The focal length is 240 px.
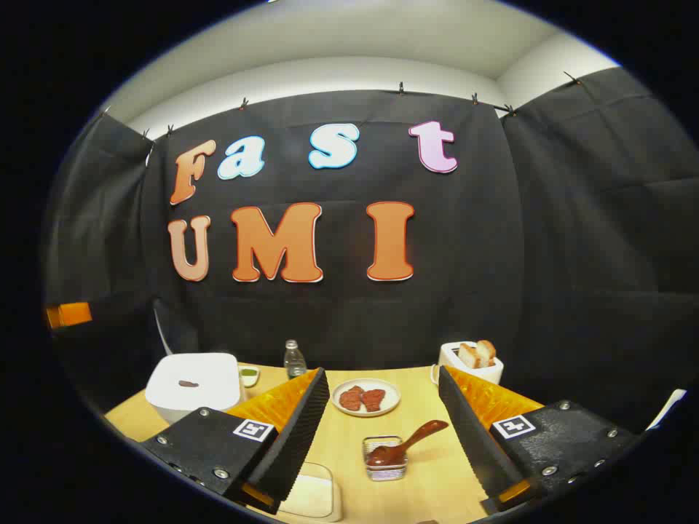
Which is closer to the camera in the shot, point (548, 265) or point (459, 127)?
point (548, 265)

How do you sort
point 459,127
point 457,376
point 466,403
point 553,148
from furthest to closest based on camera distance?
point 459,127 → point 553,148 → point 457,376 → point 466,403

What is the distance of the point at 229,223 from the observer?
2.728ft

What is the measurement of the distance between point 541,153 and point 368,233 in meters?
0.844

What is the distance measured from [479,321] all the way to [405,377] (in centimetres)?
38.8

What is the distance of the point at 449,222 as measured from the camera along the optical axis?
0.791 metres

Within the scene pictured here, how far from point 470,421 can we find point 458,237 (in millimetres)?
825

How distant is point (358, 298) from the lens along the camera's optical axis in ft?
2.707

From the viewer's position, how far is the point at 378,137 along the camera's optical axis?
31.05 inches

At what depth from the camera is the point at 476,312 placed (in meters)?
0.797

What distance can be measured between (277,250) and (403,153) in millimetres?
622

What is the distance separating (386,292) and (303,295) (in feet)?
0.998

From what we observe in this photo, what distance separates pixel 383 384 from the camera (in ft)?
2.124

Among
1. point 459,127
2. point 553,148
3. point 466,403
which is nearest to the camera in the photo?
point 466,403

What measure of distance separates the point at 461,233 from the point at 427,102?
706 millimetres

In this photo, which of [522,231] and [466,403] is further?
[522,231]

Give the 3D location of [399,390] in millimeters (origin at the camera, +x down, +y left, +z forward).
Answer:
(434, -135, 584)

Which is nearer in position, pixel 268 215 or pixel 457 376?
pixel 457 376

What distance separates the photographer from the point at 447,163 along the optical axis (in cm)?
77.6

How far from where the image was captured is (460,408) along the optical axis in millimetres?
84

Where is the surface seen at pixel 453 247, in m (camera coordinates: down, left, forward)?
(-0.061, -0.379, 0.794)

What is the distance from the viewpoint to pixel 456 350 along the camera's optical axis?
1.894ft

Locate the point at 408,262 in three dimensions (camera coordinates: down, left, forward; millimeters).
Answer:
(1, -210, 808)
